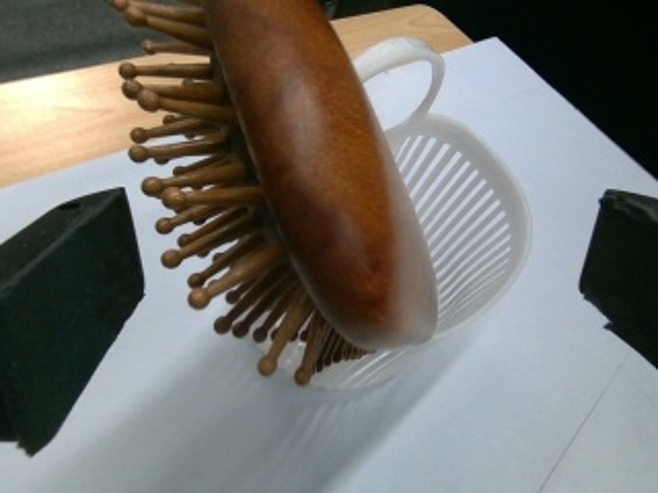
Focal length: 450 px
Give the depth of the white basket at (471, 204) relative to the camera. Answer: around 24.3 centimeters
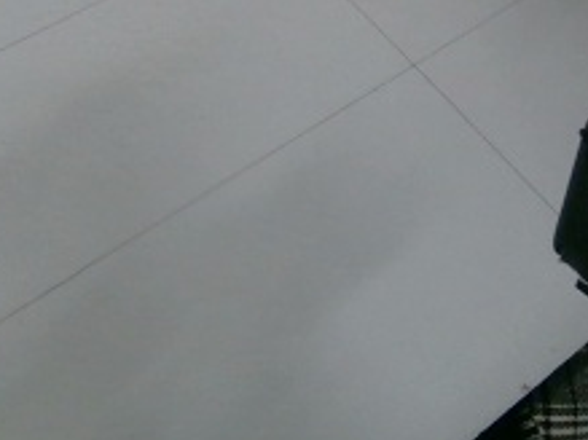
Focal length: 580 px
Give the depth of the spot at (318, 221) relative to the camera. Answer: around 19.4 centimeters
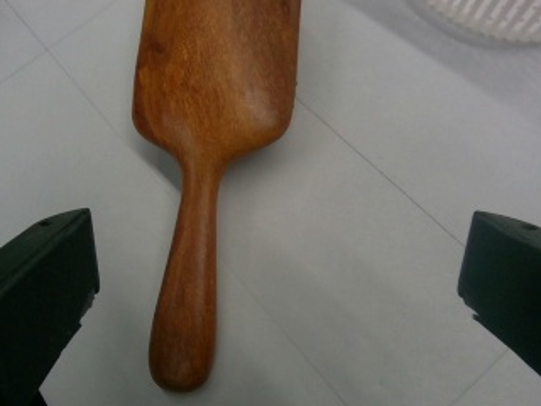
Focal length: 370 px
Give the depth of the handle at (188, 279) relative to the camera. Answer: around 16.2 centimeters
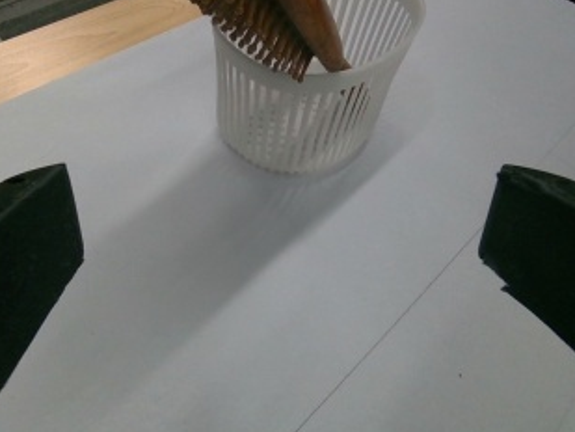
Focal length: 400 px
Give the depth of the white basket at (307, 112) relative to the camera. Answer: around 22.6 centimeters
